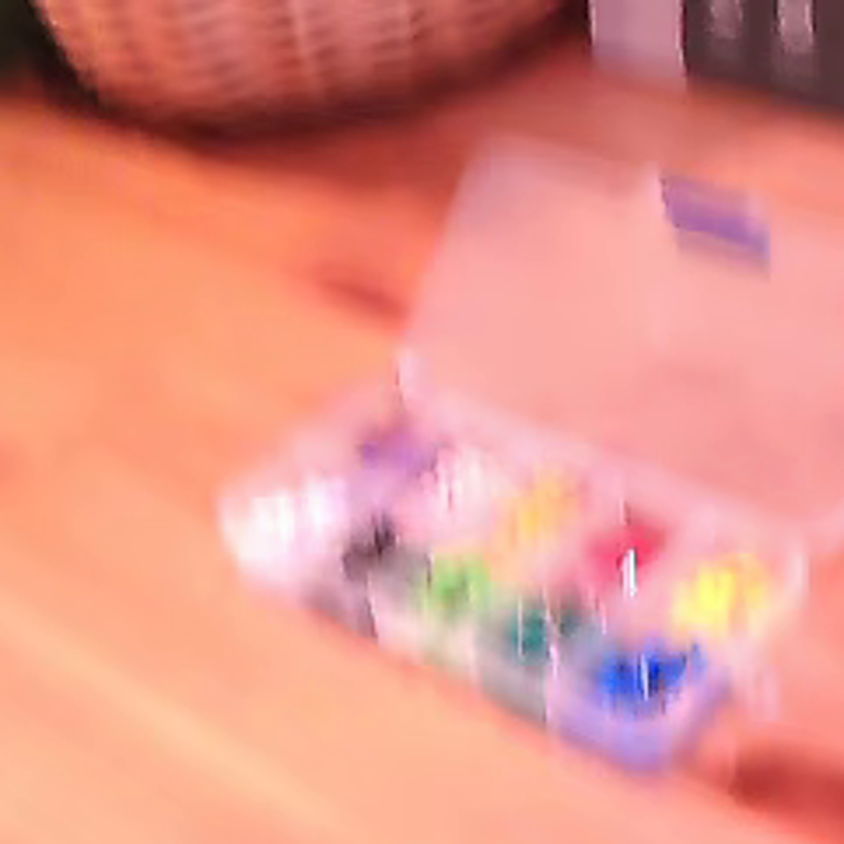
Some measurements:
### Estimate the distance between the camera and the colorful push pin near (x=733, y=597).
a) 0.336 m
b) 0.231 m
a

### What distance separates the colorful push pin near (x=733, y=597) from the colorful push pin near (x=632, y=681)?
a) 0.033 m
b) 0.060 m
a

